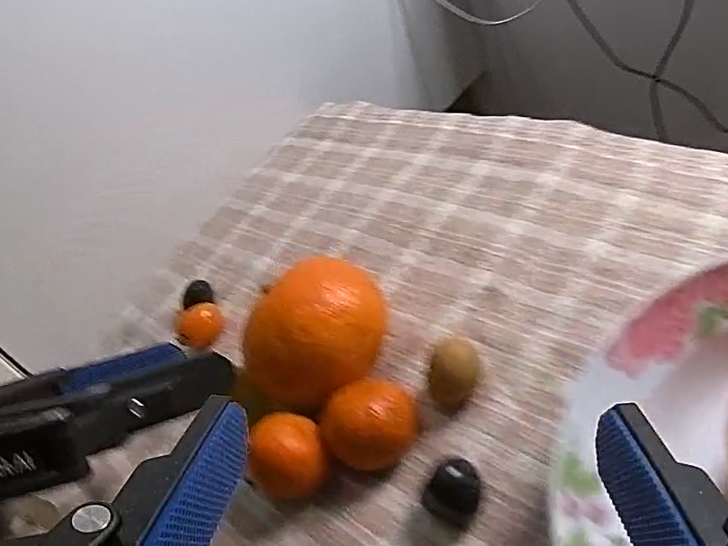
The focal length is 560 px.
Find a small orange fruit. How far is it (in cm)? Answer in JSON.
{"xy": [371, 418], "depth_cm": 21.3}
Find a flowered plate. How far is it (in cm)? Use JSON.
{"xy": [686, 353], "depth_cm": 19.2}
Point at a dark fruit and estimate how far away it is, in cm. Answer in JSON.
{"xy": [456, 487], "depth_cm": 19.1}
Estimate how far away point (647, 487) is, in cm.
8.6
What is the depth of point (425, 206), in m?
0.34
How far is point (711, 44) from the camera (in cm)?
46.8
